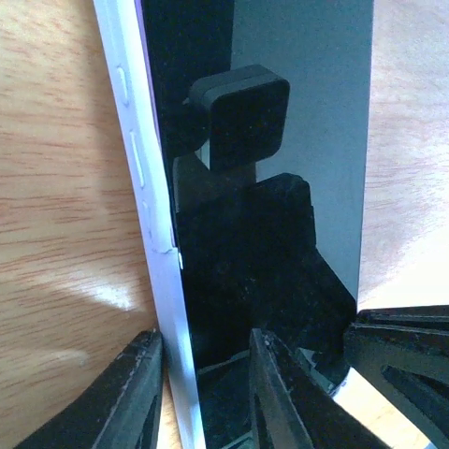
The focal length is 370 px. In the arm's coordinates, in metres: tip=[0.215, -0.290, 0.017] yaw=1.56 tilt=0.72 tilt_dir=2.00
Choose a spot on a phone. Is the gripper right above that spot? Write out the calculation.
Phone: pixel (242, 94)
Spot straight below the gripper: (206, 351)
Offset right in the picture ≈ 0.007 m
Offset up in the picture ≈ 0.064 m
Picture right, in the arm's axes = (cos(yaw), sin(yaw)) = (cos(1.56), sin(1.56)) = (0.011, 1.000)
Picture up, in the arm's axes = (-sin(yaw), cos(yaw)) = (-1.000, 0.011)
Move = offset right × picture right + offset up × picture up = 0.007 × (0.011, 1.000) + 0.064 × (-1.000, 0.011) = (-0.064, 0.008) m
Target = tip + move = (0.215, -0.290) + (-0.064, 0.008) = (0.151, -0.282) m
Distance to move = √((-0.064)² + 0.008²) = 0.064 m
Lined up (within 0.02 m)? 0.064 ≥ 0.02, so no
